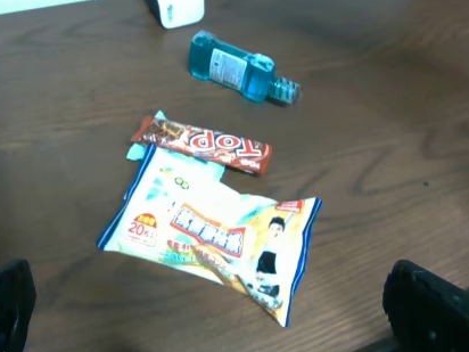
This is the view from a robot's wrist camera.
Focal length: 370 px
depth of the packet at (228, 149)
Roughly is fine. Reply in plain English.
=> 48 centimeters from the camera.
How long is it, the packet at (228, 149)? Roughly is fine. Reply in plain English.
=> Approximately 18 centimeters.
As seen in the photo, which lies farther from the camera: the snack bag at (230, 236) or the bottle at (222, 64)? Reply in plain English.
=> That would be the bottle.
